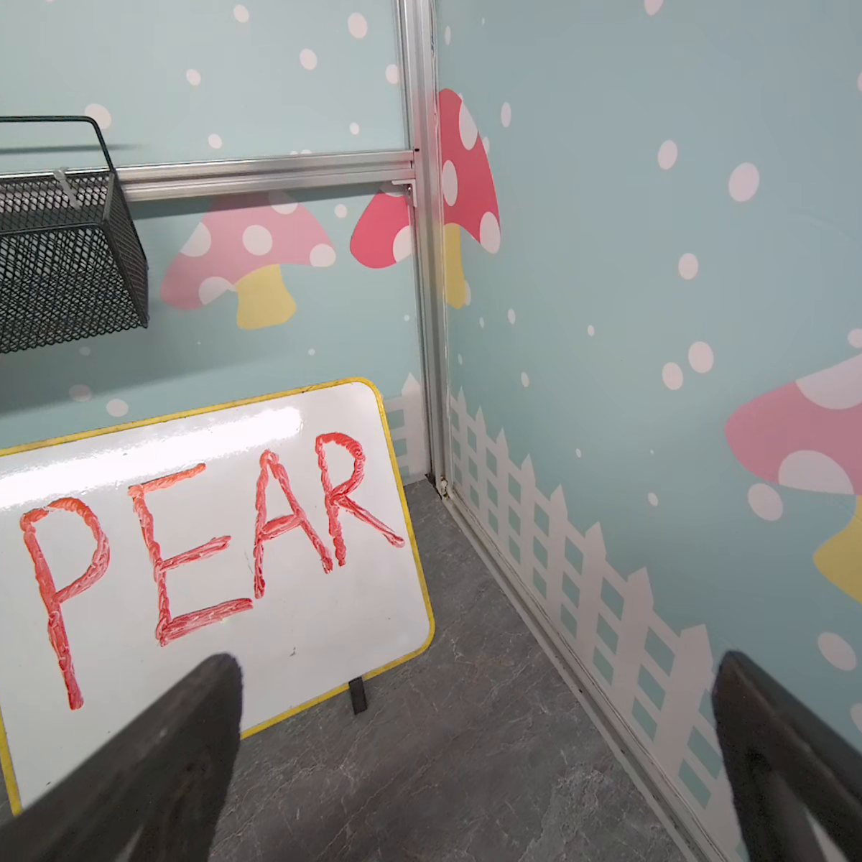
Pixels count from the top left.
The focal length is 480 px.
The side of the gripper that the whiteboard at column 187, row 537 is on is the left.
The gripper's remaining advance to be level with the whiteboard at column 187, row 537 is 282 millimeters.
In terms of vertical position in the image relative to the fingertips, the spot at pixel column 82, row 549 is further up.
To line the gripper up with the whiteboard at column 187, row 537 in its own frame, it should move 266 millimeters to the left and 198 millimeters down.
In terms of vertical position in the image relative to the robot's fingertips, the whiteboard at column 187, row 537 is further up.
